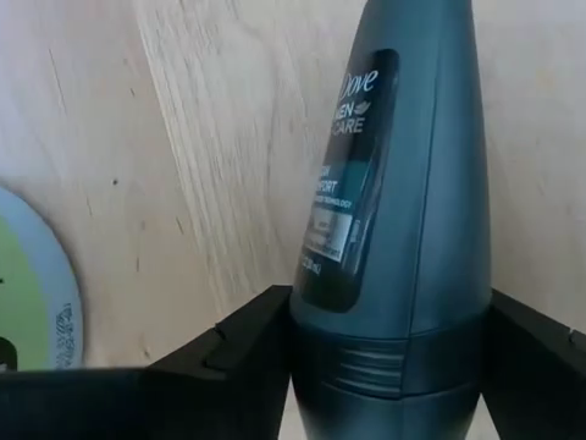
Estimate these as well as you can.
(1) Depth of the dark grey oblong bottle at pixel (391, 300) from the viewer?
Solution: About 7.3 centimetres
